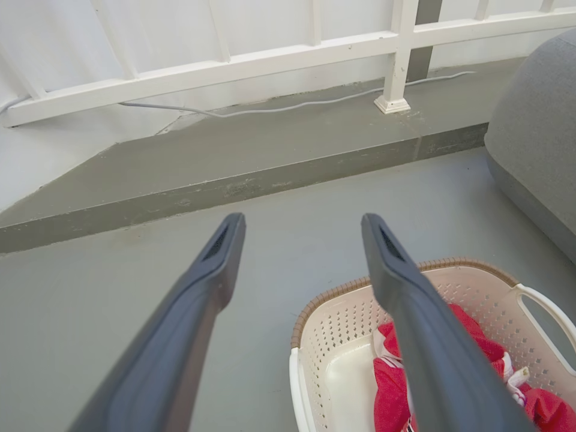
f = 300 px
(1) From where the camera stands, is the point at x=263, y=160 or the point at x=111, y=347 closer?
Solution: point at x=111, y=347
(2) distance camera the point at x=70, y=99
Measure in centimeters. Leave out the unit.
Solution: 57.4
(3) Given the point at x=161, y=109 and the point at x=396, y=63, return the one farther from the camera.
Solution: point at x=161, y=109
